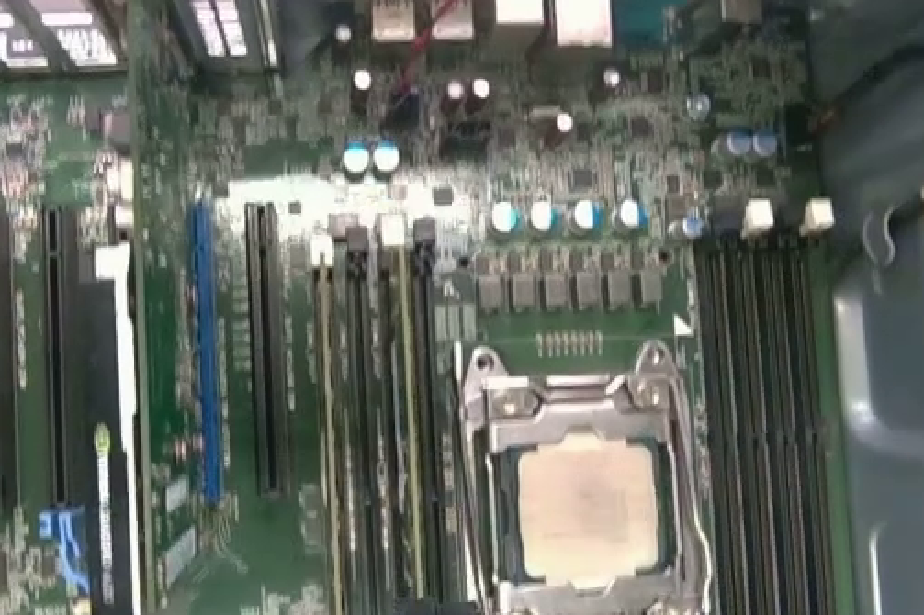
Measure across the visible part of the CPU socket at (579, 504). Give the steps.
Actual size ≈ 7.4 cm
Endpoints: (463, 508), (696, 501)
Size in pixels = √((696 − 463)² + (508 − 501)²) = 233 px
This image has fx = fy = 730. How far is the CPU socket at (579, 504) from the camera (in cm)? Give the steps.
Distance from the camera = focal length × actual size / size in pixels = 730 × 7.4 / 233 = 23.2 cm
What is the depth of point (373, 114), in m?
0.232
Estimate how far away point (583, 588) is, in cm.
22.3
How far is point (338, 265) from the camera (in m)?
0.225
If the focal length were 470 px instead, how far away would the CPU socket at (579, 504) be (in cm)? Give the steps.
Distance from the camera = focal length × actual size / size in pixels = 470 × 7.4 / 233 = 14.9 cm
